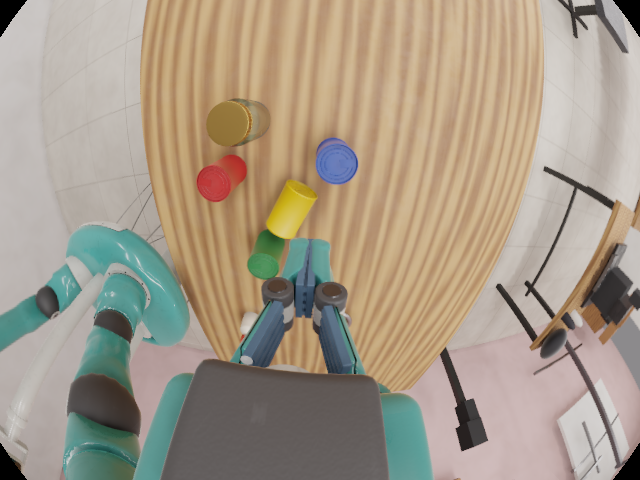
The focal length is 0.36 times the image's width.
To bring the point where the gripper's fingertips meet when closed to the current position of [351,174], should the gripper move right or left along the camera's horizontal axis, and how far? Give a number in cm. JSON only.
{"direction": "right", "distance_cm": 5.8}

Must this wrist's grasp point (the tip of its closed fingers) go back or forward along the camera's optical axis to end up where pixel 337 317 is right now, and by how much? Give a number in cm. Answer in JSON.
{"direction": "back", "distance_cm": 4.7}

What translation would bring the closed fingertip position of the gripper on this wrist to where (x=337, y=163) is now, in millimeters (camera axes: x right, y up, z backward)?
(35, 137, -211)

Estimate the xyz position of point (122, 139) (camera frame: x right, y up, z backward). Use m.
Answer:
(-1.384, 0.704, -1.062)

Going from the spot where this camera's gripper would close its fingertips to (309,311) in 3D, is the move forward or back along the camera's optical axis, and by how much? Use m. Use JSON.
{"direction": "back", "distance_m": 0.023}

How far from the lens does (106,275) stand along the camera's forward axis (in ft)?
1.33

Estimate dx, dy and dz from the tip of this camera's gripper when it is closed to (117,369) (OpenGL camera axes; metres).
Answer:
(-0.256, -0.152, -0.042)

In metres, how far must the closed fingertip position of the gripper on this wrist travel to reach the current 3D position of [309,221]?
0.38

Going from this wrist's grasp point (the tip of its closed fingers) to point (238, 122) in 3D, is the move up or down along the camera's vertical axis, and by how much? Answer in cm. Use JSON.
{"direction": "up", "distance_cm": 18.1}

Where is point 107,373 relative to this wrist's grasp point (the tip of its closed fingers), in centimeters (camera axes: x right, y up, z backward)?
(-25.6, -14.9, -2.3)

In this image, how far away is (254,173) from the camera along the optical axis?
0.45 meters

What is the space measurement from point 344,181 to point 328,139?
0.337ft

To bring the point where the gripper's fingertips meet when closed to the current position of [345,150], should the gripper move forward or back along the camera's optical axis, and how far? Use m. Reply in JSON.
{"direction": "forward", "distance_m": 0.200}

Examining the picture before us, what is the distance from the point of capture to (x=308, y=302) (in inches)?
4.28

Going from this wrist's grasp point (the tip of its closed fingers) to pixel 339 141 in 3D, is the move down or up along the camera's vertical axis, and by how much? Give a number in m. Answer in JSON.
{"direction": "up", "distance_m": 0.184}

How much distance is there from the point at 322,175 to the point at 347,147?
6.1cm

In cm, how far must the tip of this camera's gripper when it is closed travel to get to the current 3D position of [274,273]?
34.1

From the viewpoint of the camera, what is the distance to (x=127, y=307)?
0.39m

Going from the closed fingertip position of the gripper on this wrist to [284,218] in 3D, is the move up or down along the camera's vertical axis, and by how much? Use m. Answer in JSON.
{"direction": "up", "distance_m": 0.057}

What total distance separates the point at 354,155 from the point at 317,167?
62mm
